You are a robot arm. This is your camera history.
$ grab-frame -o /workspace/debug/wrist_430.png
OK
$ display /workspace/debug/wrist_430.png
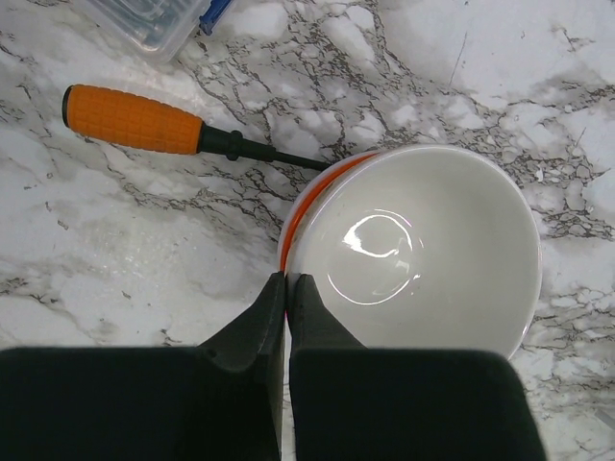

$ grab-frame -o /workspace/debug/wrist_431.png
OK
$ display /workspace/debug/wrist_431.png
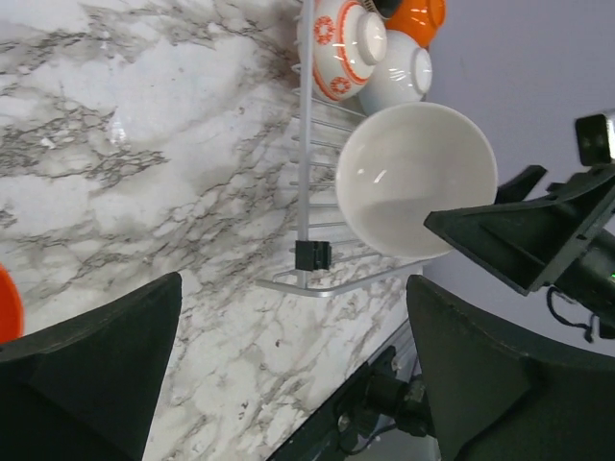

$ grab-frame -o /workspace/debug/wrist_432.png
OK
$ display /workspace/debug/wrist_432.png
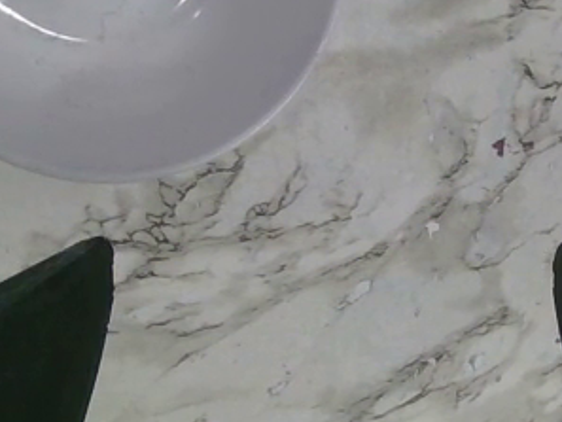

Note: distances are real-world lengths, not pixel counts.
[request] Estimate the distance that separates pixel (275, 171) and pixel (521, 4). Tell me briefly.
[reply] Around 12 centimetres, point to point.
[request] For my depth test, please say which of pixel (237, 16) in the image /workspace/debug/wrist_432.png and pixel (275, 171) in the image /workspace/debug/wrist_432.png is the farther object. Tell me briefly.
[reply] Pixel (275, 171) in the image /workspace/debug/wrist_432.png, I'd say.
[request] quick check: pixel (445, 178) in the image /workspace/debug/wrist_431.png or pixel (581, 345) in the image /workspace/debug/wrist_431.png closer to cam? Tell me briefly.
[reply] Pretty sure it's pixel (445, 178) in the image /workspace/debug/wrist_431.png.
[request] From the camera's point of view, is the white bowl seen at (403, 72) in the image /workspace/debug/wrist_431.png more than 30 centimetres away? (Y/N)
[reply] Y
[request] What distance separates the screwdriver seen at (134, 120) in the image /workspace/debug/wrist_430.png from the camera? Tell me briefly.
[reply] It's roughly 18 centimetres from the lens.
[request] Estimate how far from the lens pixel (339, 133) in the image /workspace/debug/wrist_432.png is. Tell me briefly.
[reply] Estimated at 28 centimetres.
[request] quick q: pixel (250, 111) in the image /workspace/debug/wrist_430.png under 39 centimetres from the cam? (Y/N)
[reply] Y
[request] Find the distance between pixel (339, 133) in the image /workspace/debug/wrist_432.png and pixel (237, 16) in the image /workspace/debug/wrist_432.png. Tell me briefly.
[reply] 8 centimetres or so.
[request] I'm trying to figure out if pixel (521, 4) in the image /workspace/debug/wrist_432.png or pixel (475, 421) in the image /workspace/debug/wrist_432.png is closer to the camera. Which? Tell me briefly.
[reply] Pixel (521, 4) in the image /workspace/debug/wrist_432.png, it seems.
